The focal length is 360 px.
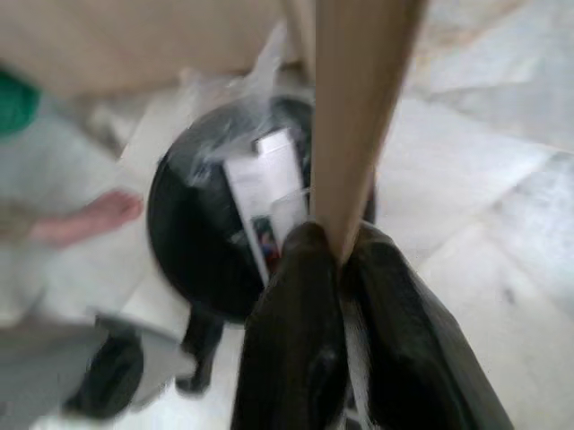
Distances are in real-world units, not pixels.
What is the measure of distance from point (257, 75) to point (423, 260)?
17.43 inches

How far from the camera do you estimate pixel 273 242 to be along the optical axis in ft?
2.001

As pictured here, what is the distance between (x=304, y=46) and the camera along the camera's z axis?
0.693 metres

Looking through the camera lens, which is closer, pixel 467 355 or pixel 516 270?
pixel 467 355

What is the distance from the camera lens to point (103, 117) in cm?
90.5

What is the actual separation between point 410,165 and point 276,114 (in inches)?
13.36

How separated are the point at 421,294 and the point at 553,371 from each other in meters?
0.711

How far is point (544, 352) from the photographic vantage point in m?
0.593

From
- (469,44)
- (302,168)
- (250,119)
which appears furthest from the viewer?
(469,44)

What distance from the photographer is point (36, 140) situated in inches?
37.04

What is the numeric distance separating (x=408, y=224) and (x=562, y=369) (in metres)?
0.332

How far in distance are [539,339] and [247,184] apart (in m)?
0.545

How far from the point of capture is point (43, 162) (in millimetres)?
921

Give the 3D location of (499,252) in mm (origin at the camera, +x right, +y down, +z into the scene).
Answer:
(381, 75, 638)

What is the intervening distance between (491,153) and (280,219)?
16.50 inches

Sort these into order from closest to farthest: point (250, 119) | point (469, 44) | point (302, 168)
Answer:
point (250, 119), point (302, 168), point (469, 44)

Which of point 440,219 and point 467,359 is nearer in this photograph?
point 467,359

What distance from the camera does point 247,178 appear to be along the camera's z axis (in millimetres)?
547

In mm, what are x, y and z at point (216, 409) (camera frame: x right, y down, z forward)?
(-127, 375, 676)

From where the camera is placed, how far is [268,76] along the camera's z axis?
0.446m

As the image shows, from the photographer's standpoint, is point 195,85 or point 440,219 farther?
point 440,219

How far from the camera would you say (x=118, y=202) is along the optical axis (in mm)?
829

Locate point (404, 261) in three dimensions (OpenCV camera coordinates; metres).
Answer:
(0.023, 0.010, 0.068)
